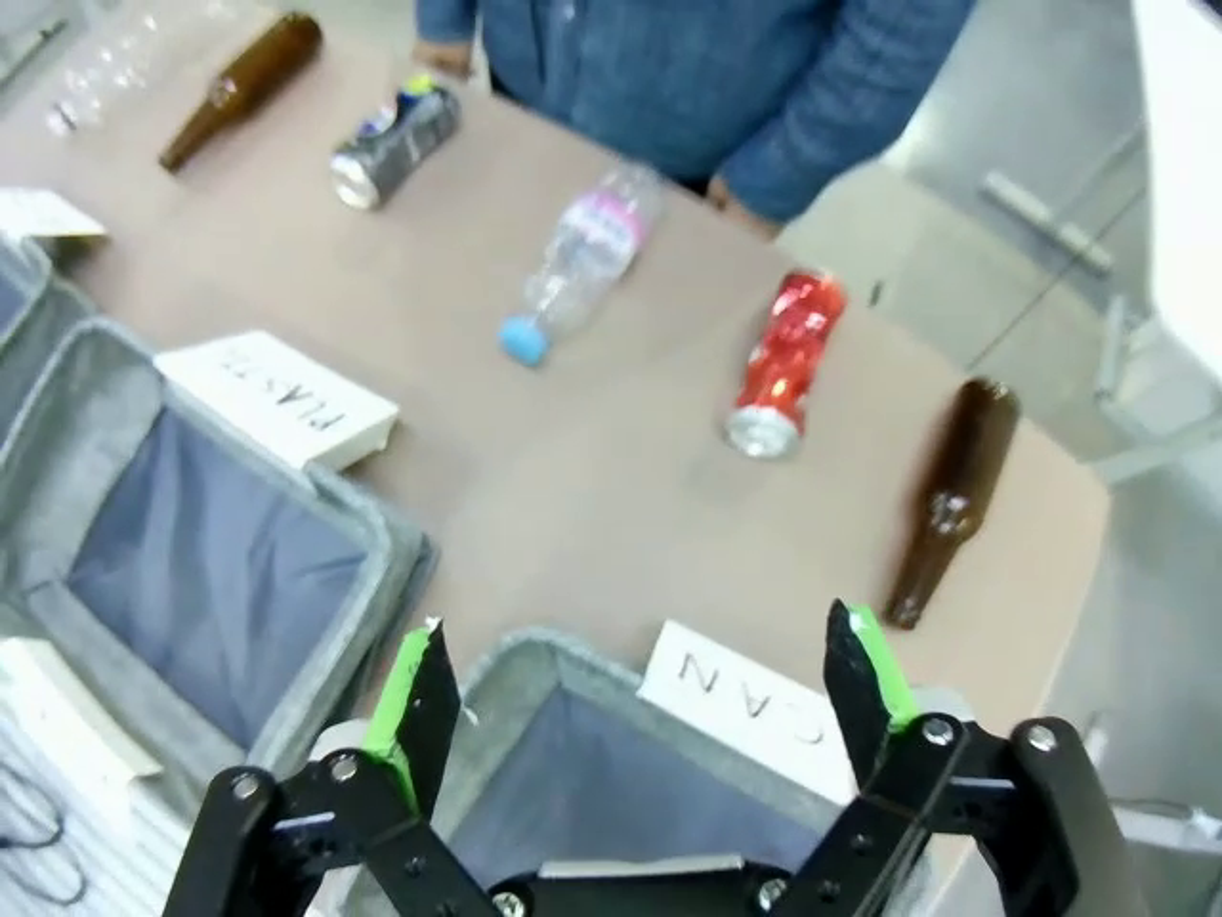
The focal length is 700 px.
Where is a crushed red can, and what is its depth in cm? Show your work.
Position in the image: (776, 365)
Endpoints: (750, 351), (814, 376)
Size in the image = √((814 - 750)² + (376 - 351)²) = 69 px
Actual size ≈ 4.7 cm
Depth = focal length × actual size / size in the image = 700 × 4.7 / 69 = 47.7 cm
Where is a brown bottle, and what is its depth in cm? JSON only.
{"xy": [946, 495], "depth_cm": 43.6}
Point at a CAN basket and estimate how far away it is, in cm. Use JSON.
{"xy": [527, 650], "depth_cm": 35.7}
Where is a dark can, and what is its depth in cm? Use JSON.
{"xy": [394, 144], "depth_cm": 47.2}
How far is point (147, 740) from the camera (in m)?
0.36
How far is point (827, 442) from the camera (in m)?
0.48
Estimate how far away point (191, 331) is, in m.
0.46
